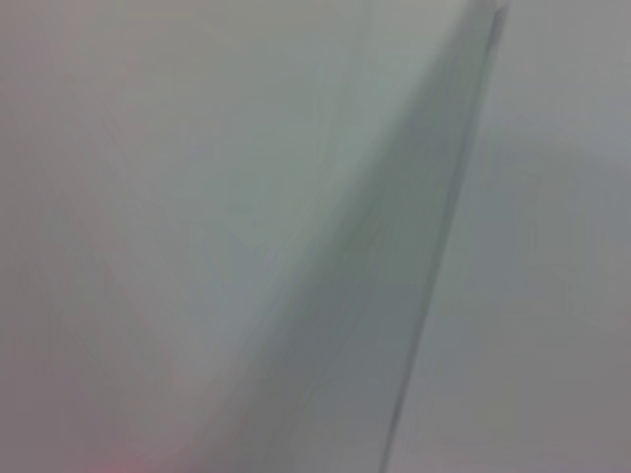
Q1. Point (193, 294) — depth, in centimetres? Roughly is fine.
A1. It's about 46 centimetres away.

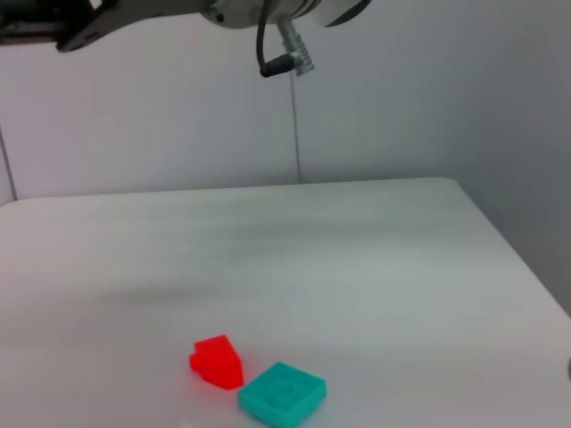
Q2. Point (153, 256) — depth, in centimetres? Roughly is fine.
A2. It's about 50 centimetres away.

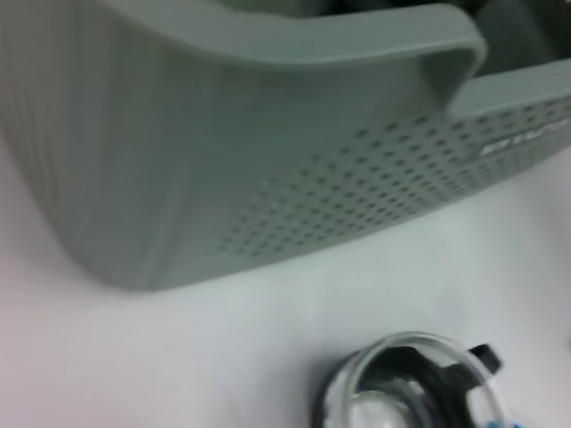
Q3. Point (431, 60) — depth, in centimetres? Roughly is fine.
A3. It's about 14 centimetres away.

